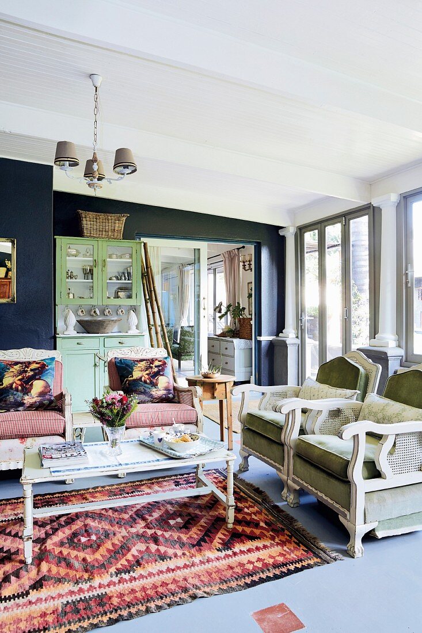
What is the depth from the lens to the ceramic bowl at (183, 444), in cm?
274.8
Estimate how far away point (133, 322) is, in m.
6.066
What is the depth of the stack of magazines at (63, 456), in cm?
259.0
